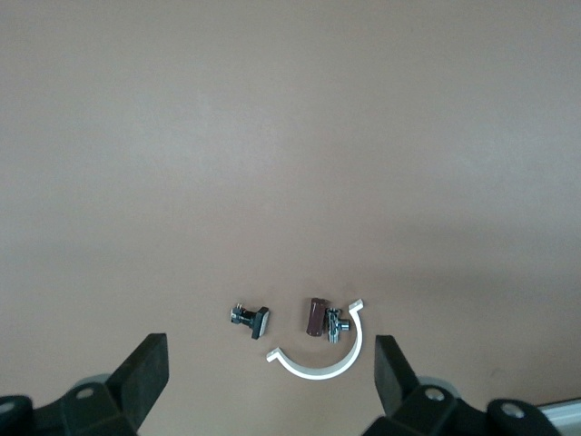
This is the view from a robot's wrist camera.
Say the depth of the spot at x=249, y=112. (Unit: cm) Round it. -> 60 centimeters
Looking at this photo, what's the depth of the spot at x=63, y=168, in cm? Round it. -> 63 centimeters
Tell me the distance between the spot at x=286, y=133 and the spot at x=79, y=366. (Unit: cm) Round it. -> 60 centimeters
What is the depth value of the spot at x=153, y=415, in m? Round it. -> 0.68 meters
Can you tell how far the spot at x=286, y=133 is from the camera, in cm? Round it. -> 60 centimeters
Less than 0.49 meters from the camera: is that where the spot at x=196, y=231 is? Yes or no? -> No
